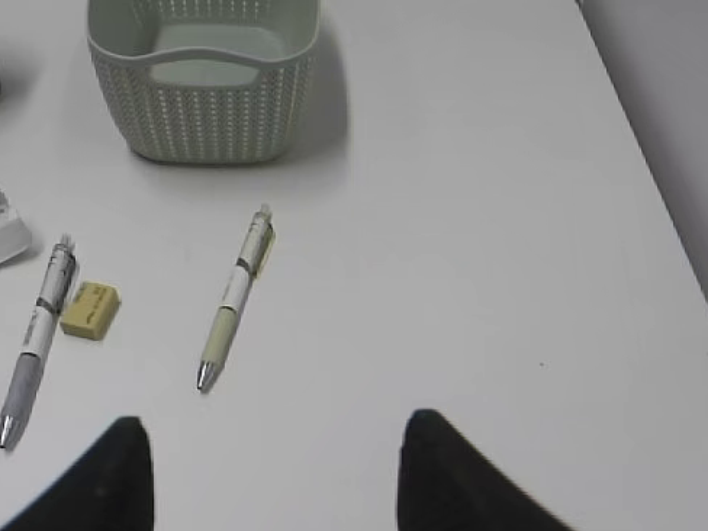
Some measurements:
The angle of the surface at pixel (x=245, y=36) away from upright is 82°.
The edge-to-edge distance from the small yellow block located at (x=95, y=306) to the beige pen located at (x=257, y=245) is 5.7 cm.
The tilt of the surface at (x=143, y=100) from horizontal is 85°.
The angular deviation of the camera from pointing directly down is 42°.
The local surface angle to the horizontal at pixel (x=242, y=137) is 83°.
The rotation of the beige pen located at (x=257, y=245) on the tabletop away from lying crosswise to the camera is 79°.
